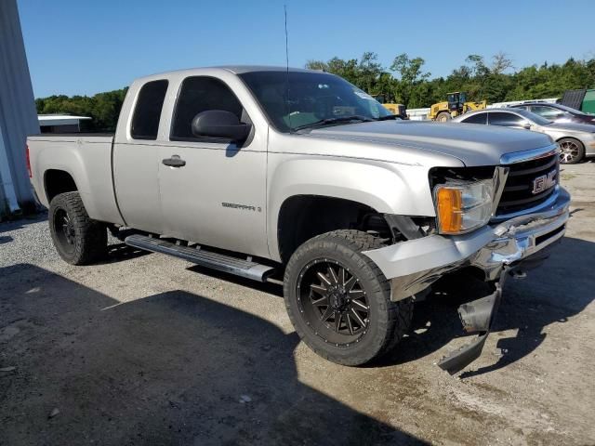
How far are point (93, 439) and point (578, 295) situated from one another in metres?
3.92

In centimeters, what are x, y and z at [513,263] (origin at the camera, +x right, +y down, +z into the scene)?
(132, 25, 301)

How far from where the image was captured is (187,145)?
411 centimetres

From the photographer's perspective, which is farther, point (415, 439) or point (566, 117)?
point (566, 117)

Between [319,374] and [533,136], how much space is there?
2.24m

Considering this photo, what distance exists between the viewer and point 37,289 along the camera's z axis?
16.6ft

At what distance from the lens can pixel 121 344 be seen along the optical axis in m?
3.74

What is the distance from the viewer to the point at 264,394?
3000 mm

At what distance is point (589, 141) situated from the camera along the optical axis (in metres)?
12.1

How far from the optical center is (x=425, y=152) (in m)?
2.83

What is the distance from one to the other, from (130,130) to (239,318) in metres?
2.10

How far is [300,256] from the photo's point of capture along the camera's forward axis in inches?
132

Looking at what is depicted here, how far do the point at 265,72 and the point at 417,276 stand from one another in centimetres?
230

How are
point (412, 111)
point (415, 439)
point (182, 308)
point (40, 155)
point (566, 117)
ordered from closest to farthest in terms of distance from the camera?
point (415, 439), point (182, 308), point (40, 155), point (566, 117), point (412, 111)

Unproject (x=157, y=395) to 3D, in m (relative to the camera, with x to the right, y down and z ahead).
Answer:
(-0.86, 1.06, 3.04)

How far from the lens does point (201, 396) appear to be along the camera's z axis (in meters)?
3.01

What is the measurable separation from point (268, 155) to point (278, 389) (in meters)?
1.60

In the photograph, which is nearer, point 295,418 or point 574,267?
point 295,418

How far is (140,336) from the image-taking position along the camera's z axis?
12.6 feet

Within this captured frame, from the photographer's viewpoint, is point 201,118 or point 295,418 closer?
point 295,418

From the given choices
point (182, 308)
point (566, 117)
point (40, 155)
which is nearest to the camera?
point (182, 308)

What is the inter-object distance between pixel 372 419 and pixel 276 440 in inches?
21.4

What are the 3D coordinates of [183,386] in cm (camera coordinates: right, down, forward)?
(-72, 104, 313)
